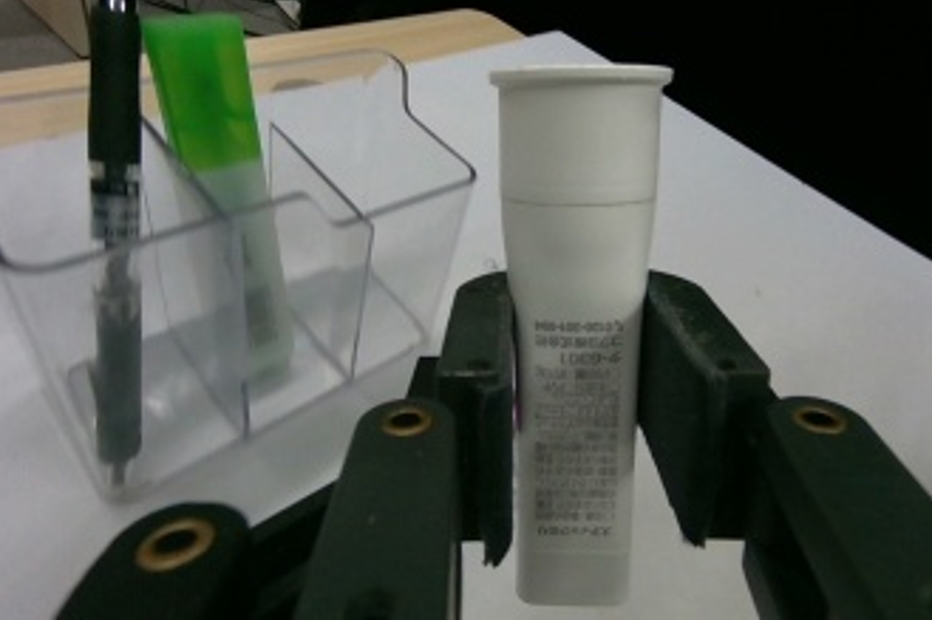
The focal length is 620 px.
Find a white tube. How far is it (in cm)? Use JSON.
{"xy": [579, 111], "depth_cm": 8.2}
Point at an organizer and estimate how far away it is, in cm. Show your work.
Position in the image: (364, 278)
Edges: (17, 312), (424, 127)
Size in the image = sqrt((424 - 17)**2 + (312 - 127)**2) = 447 px
Physical size ~ 13.1 cm
Depth = focal length * physical size / size in the image = 620 * 13.1 / 447 = 18.2 cm
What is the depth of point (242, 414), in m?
0.199
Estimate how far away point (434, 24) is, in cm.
55.5
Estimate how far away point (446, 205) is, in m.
0.200
